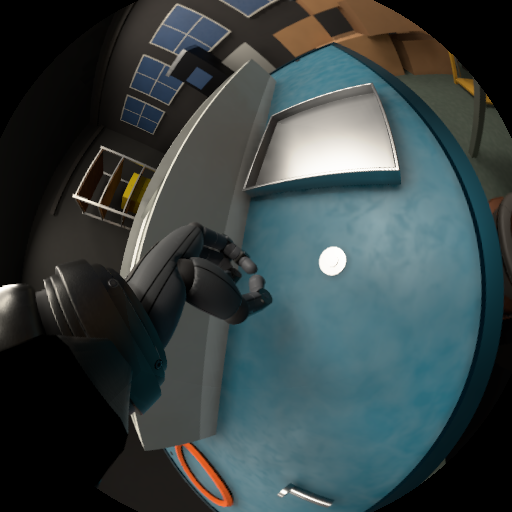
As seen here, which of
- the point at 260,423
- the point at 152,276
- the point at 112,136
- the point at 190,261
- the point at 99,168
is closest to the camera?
the point at 152,276

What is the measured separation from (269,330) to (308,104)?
480 mm

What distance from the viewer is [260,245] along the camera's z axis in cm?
29.1

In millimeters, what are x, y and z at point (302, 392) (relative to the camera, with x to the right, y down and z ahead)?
(61, 178, 166)

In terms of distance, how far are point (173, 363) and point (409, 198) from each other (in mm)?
400

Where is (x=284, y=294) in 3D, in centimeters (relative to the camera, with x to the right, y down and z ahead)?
(4.0, 5.4, 23.2)

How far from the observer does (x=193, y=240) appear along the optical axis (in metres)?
0.095

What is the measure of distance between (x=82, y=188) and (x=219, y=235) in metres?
4.235

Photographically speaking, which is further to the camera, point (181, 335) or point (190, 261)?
point (181, 335)

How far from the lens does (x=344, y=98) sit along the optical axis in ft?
0.717

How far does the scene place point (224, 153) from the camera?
0.299 m

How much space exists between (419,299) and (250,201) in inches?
13.18

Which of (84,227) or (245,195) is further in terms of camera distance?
(84,227)

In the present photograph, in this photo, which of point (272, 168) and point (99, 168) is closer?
point (272, 168)

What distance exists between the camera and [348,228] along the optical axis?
190mm

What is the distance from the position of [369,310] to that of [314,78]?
67.9cm

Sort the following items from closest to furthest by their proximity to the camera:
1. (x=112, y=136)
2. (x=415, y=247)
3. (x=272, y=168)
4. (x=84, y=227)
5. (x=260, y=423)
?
(x=415, y=247)
(x=260, y=423)
(x=272, y=168)
(x=84, y=227)
(x=112, y=136)

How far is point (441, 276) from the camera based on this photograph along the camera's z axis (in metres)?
0.097

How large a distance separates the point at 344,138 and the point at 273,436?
501 mm

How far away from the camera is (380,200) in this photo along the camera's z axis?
16.4 centimetres

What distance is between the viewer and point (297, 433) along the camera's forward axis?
140 millimetres

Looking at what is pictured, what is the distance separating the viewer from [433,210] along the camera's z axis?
0.365 feet

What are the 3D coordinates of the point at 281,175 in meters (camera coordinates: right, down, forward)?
(0.048, -0.151, 0.292)
